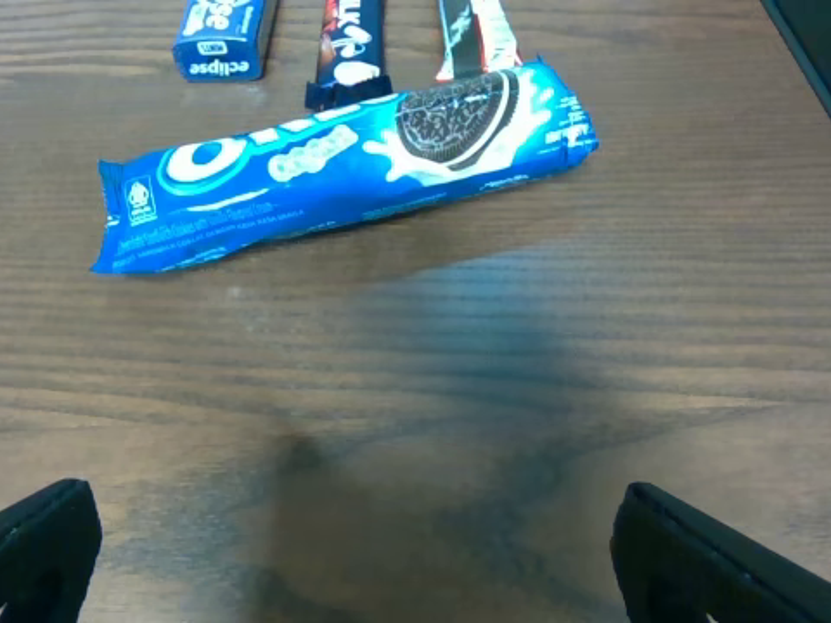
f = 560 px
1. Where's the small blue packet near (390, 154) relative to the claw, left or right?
Looks like right.
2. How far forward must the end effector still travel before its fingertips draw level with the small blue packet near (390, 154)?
12.6 cm along the approach axis.
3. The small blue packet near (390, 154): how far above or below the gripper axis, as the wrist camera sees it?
Just 3.6 cm up.
